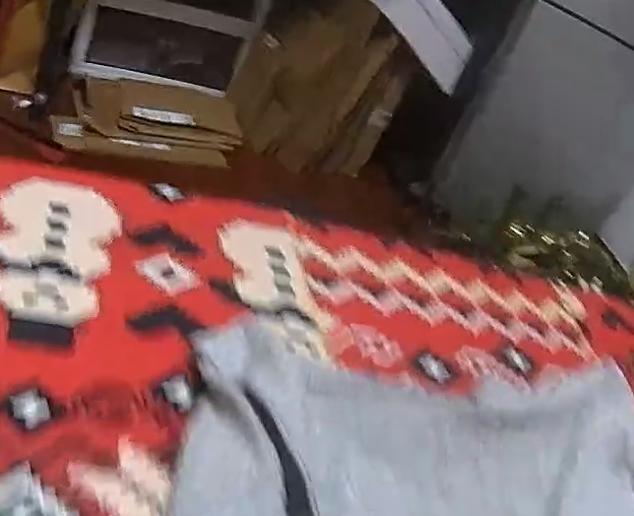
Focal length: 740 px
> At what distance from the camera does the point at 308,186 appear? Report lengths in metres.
1.723 m
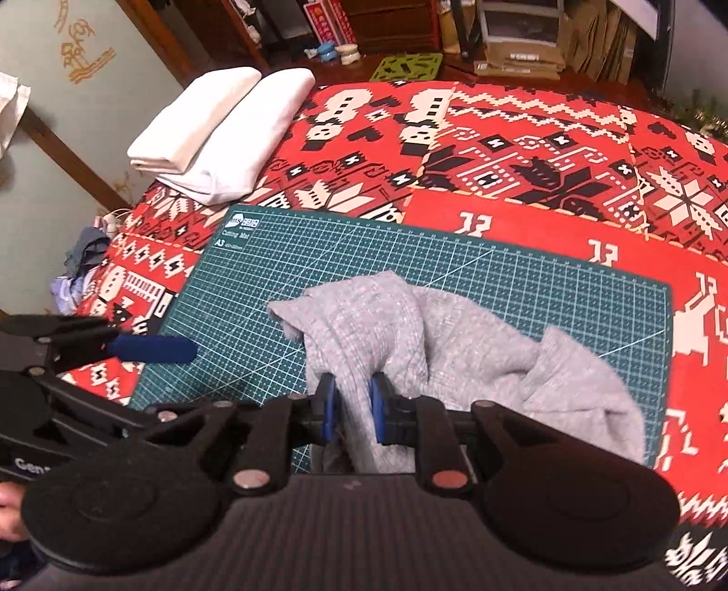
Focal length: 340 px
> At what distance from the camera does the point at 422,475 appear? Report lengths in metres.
0.058 m
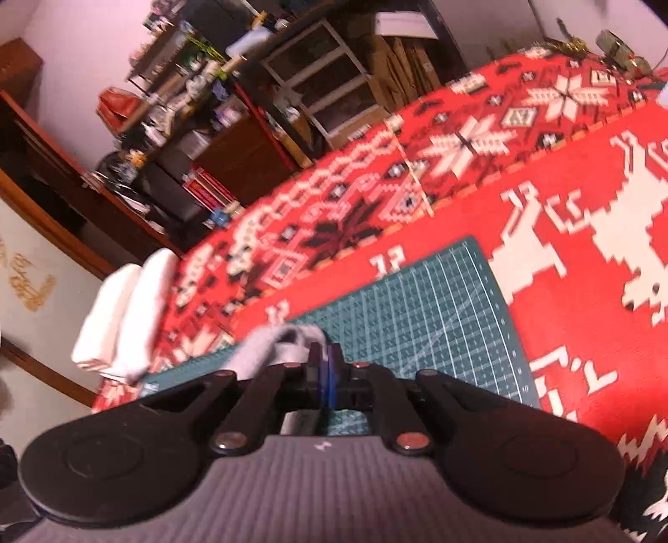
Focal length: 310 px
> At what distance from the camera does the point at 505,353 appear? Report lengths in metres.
0.137 m
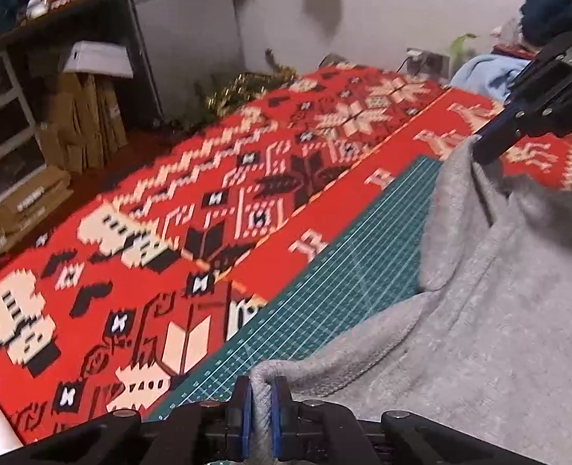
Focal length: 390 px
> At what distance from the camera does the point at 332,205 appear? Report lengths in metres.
0.352 m
